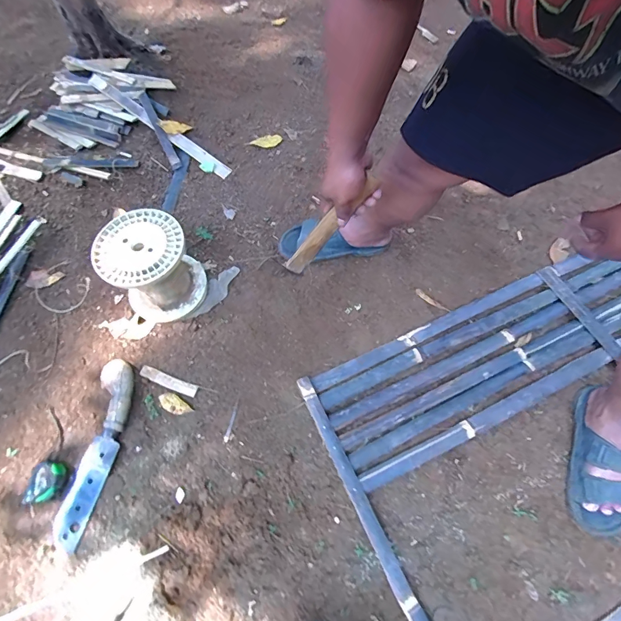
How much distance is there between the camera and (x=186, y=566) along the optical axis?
779mm

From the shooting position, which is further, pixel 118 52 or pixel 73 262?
pixel 118 52

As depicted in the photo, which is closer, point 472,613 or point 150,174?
point 472,613

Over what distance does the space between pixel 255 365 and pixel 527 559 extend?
2.167 ft

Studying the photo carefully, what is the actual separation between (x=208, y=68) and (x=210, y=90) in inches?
4.70

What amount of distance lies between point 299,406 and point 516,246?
709 millimetres

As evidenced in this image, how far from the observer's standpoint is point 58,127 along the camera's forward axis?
117.7 cm

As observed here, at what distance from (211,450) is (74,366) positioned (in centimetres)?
39.2

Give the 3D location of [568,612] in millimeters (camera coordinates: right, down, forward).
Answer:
(459, 537, 720)

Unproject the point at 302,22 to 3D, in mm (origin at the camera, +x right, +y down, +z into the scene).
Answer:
(-32, -1096, 1538)

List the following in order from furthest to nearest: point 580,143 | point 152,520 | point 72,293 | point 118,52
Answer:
point 118,52, point 72,293, point 152,520, point 580,143

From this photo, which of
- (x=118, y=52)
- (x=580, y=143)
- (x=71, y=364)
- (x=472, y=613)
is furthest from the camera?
(x=118, y=52)

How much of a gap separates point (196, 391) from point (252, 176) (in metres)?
0.641

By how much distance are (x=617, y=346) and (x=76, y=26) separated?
5.352 feet

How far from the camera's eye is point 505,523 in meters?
0.790

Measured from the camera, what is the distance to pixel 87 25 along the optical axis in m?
1.117

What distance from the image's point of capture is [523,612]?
72.6 centimetres

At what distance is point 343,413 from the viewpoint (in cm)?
88.0

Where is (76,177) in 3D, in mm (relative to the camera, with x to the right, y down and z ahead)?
(-649, -368, 1121)

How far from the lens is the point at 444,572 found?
75.7 cm

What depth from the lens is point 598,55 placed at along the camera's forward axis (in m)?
0.234

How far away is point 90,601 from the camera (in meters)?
0.755

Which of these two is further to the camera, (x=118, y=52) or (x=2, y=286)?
(x=118, y=52)
